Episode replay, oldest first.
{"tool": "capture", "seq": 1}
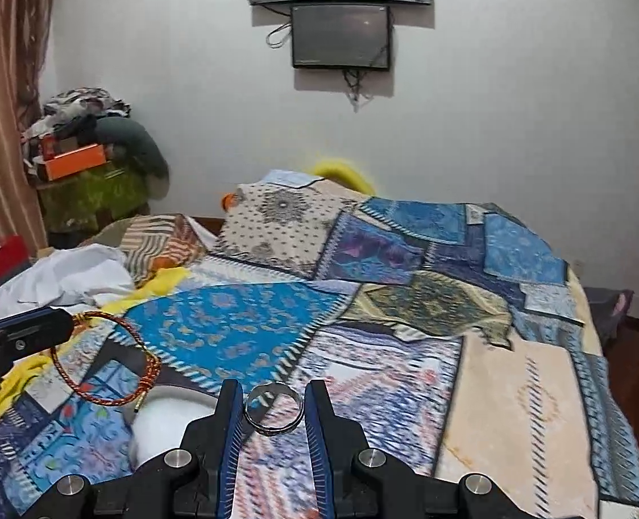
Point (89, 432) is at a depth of 0.24 m.
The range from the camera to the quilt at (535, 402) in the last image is 0.29 m.
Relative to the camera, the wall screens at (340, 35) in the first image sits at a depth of 1.18 m.
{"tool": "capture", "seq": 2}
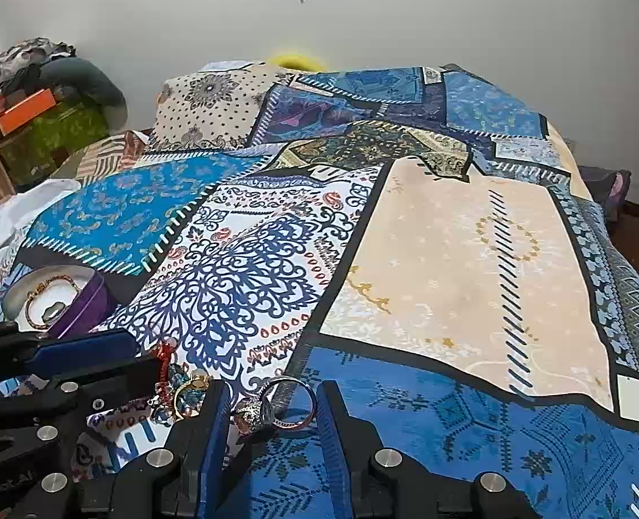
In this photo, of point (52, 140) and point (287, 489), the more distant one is point (52, 140).
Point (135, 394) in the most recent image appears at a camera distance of 0.12 m.
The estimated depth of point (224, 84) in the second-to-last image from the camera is 1.44 m.
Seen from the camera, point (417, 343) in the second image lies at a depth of 0.15 m.
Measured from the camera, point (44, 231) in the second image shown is 0.31 m away.
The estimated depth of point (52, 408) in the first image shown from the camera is 0.29 m.
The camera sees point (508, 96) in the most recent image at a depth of 0.59 m.
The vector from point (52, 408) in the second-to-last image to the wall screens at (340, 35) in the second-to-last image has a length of 1.44 m.
